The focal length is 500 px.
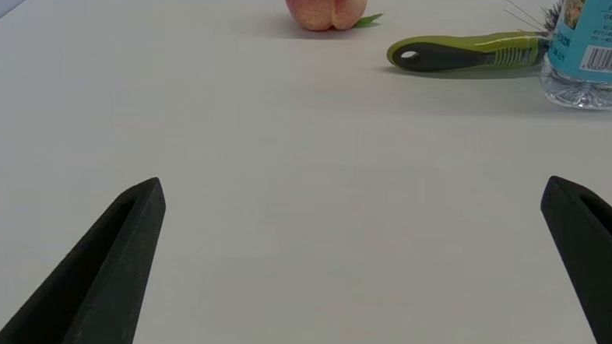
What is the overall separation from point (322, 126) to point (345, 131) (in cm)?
1.7

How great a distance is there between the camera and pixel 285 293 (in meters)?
0.23

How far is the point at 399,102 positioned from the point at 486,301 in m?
0.19

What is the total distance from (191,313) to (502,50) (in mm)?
317

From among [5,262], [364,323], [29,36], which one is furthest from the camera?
[29,36]

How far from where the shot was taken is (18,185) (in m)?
0.29

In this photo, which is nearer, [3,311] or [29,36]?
[3,311]

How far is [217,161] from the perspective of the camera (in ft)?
1.03

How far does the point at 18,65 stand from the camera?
42.3 cm

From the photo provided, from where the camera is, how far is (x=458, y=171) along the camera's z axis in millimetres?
306

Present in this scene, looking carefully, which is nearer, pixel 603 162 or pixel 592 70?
pixel 603 162

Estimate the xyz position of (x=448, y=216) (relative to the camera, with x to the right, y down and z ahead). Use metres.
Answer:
(0.078, 0.025, 0.272)

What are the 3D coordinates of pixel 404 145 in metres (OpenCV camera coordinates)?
(0.065, -0.017, 0.329)

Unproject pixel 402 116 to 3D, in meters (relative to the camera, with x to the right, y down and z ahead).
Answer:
(0.068, -0.039, 0.359)

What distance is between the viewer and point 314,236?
0.849ft

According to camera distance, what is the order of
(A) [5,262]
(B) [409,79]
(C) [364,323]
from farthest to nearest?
(B) [409,79]
(A) [5,262]
(C) [364,323]

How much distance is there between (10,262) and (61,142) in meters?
0.11

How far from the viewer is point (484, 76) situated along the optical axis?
0.41 metres

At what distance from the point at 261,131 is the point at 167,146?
0.06 metres

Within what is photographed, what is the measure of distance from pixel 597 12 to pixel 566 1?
0.101ft

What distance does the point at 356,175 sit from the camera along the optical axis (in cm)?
30.3

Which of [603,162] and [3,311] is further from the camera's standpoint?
[603,162]

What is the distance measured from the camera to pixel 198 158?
0.32 m
